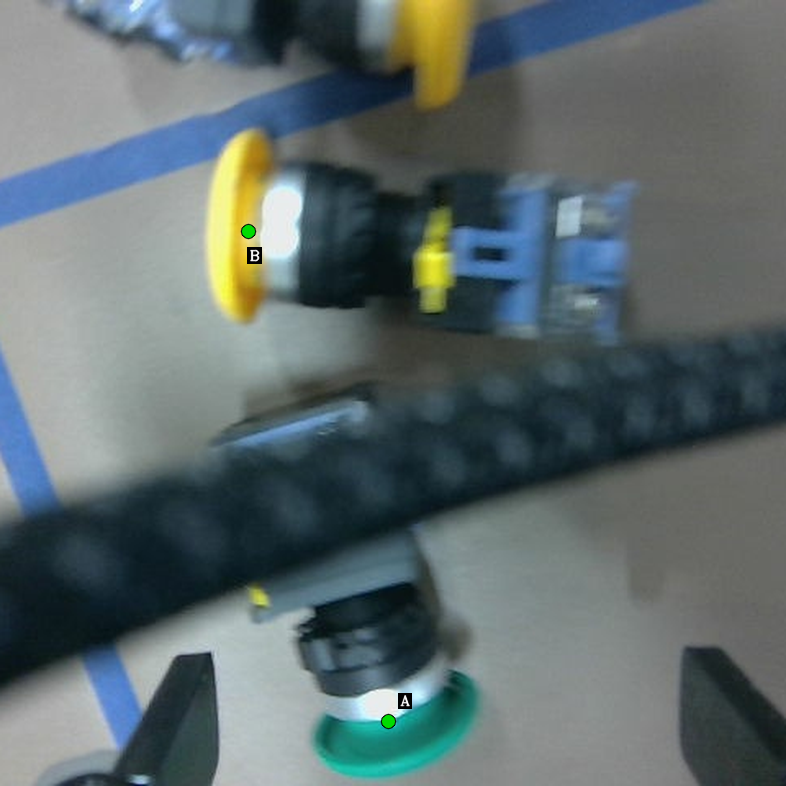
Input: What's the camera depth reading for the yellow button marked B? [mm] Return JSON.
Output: {"value_mm": 146}
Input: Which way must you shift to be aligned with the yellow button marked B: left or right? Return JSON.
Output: {"value": "left"}
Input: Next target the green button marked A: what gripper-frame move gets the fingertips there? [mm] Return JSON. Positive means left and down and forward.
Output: {"left_mm": 11, "down_mm": 16, "forward_mm": 8}
